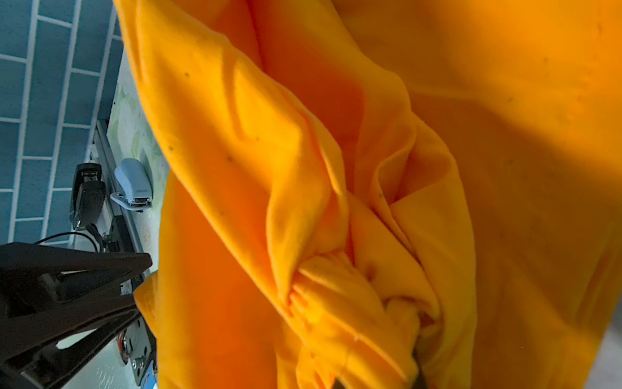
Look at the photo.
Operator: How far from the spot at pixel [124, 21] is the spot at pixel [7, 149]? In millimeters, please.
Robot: 646 mm
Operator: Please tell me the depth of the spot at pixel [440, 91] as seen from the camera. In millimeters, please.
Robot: 121 mm
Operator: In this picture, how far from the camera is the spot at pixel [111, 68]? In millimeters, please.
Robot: 588 mm
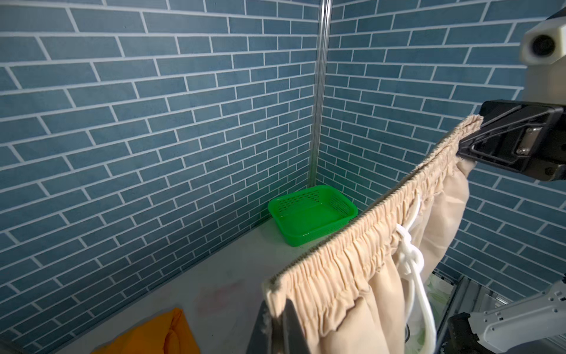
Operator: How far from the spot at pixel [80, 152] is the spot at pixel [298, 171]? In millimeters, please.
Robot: 845 mm
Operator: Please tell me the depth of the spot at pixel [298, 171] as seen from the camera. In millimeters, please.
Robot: 1079 mm
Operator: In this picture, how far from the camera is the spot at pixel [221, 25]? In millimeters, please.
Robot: 541 mm
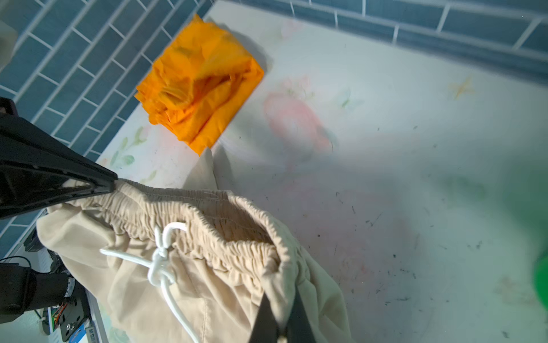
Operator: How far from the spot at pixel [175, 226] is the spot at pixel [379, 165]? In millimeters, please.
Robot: 265 mm
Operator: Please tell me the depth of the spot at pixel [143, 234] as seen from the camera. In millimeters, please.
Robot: 200 mm
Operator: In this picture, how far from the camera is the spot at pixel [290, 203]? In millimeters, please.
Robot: 309 mm
